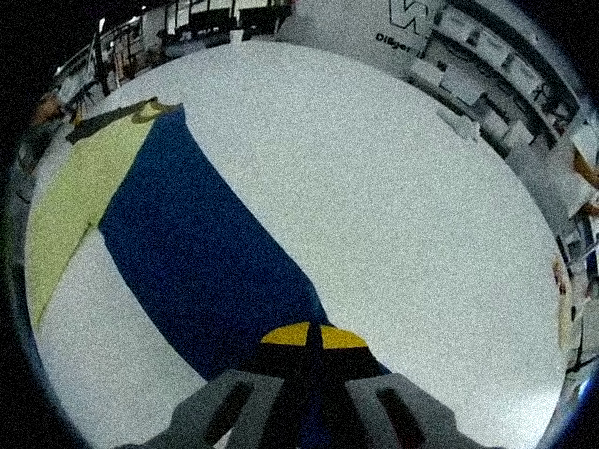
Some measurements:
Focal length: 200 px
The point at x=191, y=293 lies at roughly 4.4 inches from the camera.
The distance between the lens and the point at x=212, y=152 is 7.1 inches.
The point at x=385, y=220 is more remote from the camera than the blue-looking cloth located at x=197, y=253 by 2.0 inches.
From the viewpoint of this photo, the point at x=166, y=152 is 6.3 inches away.
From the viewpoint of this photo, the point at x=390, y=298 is 5.6 inches away.
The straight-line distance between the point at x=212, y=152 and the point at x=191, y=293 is 5.7 inches.
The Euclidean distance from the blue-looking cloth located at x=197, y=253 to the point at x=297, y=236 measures 3.0 inches.
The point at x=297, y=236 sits 6.0 inches from the camera.
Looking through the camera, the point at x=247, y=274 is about 5.0 inches away.
